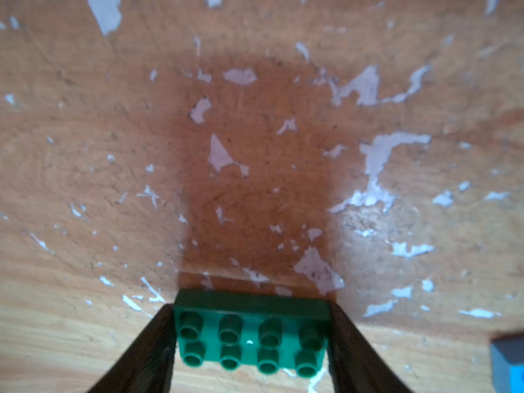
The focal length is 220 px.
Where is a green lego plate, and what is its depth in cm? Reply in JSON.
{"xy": [268, 332], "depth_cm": 8.5}
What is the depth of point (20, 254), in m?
0.104
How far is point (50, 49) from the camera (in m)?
0.067
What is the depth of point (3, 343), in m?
0.138
